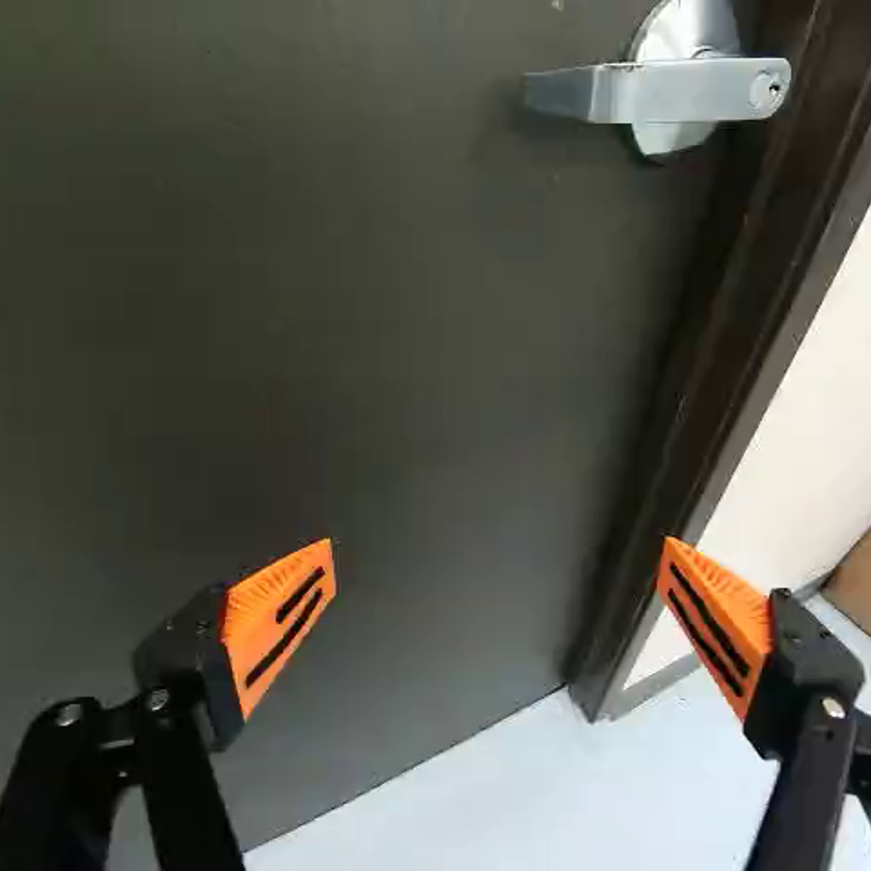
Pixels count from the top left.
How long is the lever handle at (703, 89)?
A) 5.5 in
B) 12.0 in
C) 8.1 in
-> A)
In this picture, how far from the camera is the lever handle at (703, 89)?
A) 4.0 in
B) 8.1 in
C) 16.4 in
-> B)
